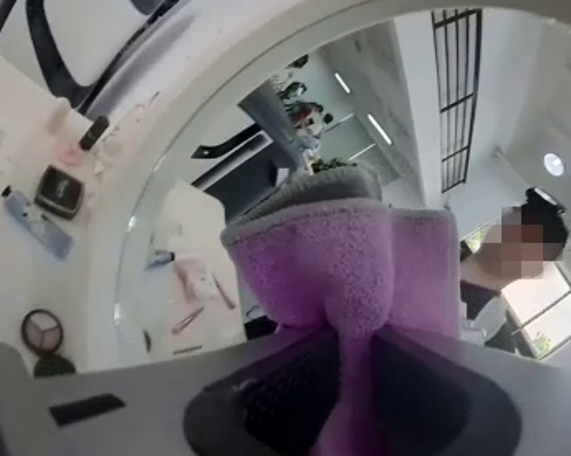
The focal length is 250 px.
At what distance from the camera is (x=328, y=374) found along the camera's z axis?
3.95 inches

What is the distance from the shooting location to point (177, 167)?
0.32 metres

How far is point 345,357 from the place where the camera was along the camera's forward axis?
103 mm

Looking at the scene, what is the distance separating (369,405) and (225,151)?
36.29 inches

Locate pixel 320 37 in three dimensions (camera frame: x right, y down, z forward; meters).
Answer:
(0.031, -0.238, 0.262)

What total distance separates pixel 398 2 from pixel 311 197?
285 mm

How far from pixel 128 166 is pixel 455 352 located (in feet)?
1.12

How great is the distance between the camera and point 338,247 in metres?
0.11

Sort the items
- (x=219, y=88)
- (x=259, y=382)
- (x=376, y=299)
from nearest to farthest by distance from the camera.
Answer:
(x=259, y=382)
(x=376, y=299)
(x=219, y=88)

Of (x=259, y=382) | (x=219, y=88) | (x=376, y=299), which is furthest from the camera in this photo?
(x=219, y=88)

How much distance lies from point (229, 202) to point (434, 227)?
1065mm

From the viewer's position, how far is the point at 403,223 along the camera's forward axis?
10.5 centimetres

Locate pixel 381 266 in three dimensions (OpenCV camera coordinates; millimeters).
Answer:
(41, 18, 102)

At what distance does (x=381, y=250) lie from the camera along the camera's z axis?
10.2 centimetres

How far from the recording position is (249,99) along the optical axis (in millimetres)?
770

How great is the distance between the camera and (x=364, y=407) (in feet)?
0.34

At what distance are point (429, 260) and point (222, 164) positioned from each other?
0.94 metres

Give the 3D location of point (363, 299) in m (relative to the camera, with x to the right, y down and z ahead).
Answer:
(0.032, 0.032, 0.102)

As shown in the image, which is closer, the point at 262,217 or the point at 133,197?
the point at 262,217

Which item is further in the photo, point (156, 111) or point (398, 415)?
point (156, 111)

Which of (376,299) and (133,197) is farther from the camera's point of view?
(133,197)

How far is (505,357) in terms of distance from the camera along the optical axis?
55mm

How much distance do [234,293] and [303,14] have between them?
673mm
